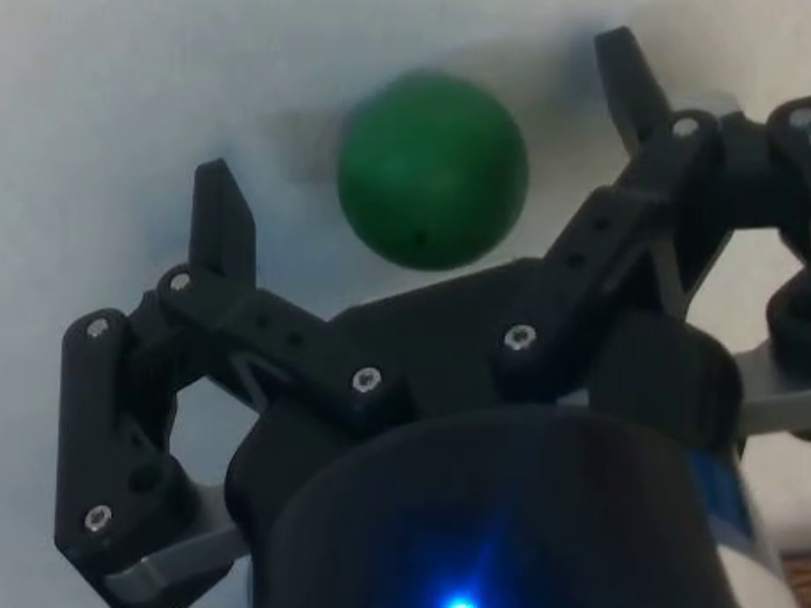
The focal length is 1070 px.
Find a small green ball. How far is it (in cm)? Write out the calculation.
Location: (433, 170)
Edge pixels: (378, 91), (487, 252)
Size in the image = √((487 − 378)² + (252 − 91)²) = 194 px
True size ≈ 4.3 cm
Distance from the camera = focal length × true size ÷ size in the image = 1070 × 4.3 ÷ 194 = 23.7 cm
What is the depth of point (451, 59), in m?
0.249
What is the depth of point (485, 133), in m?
0.227
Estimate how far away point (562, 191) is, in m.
0.271
